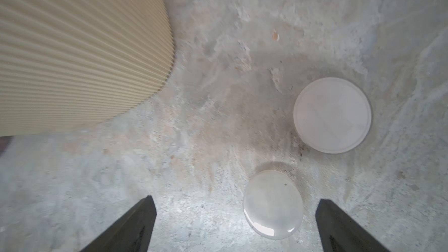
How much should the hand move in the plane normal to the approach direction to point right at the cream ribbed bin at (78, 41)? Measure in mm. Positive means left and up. 99, 76
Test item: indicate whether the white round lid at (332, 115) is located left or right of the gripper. right
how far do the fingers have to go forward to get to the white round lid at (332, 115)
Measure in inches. 3.3
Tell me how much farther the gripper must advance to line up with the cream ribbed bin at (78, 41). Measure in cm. 5.0
